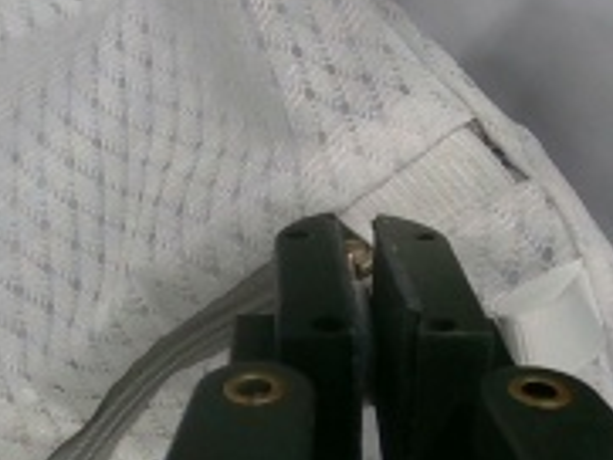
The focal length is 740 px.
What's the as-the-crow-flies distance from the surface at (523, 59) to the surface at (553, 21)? 0.029 meters
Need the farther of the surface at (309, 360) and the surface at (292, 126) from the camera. The surface at (292, 126)
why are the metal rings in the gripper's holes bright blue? they're brass-coloured, not blue
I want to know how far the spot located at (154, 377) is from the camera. 0.147 meters
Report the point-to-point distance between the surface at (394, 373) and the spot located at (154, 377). 0.073 meters
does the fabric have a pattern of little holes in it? yes, it does
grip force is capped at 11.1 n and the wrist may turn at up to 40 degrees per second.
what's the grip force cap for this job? the grip force is capped at 11.1 n.
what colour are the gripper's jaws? the jaws are a very dark, blackish colour.
